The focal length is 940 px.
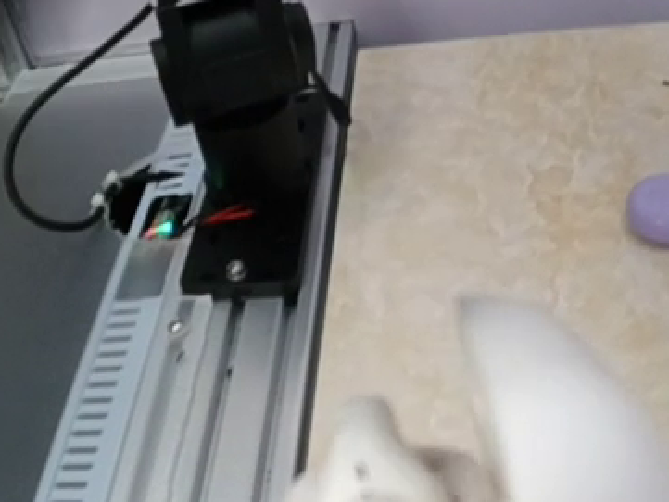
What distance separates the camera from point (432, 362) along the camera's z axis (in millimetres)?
475

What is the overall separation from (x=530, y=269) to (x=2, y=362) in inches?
11.92

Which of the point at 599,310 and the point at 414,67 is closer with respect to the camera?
the point at 599,310

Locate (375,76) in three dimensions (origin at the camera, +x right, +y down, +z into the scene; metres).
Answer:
(0.030, -0.129, 0.692)

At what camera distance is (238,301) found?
1.749 ft

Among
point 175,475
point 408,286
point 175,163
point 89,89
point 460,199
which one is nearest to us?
point 175,475

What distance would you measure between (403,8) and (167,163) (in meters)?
0.239

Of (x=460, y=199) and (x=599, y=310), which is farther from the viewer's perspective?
(x=460, y=199)

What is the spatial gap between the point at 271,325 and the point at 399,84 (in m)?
0.244

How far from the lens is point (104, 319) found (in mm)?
538

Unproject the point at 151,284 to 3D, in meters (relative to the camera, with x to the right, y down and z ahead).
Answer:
(-0.108, 0.020, 0.555)

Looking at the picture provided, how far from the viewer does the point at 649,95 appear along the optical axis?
0.619 metres

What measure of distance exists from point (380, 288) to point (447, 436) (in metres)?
0.110

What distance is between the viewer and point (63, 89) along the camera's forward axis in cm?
75.7

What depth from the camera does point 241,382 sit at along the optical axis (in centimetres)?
48.5

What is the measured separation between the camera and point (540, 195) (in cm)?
55.8

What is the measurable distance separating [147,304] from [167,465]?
120 mm

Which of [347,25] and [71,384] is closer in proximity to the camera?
[71,384]

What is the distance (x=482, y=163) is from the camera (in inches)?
23.31

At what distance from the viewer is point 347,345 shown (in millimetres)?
494

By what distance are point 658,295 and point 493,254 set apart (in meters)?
0.095

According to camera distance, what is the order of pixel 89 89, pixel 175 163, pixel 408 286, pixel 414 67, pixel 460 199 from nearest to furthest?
pixel 408 286 < pixel 460 199 < pixel 175 163 < pixel 414 67 < pixel 89 89

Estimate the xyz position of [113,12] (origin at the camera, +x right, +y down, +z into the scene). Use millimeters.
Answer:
(-186, -200, 772)
